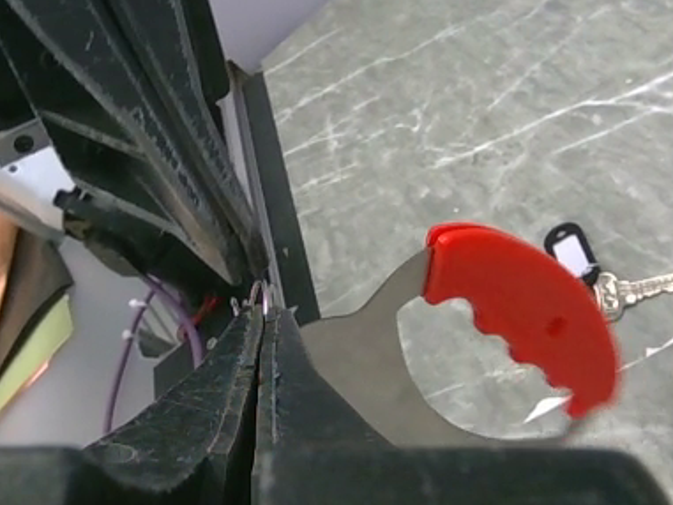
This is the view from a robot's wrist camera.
[request] In terms of distance to the camera, which is greater: the spot at x=514, y=115 or the spot at x=145, y=424?
[reply] the spot at x=514, y=115
[request] Is the spot at x=493, y=62 set back farther from the camera than the spot at x=590, y=376?
[reply] yes
[request] distance camera the spot at x=99, y=495
(in millimetres)
[reply] 38 millimetres
[request] Taking depth into account, what's the distance between the spot at x=145, y=424 and the spot at x=64, y=23, in millimetres?
[reply] 111 millimetres
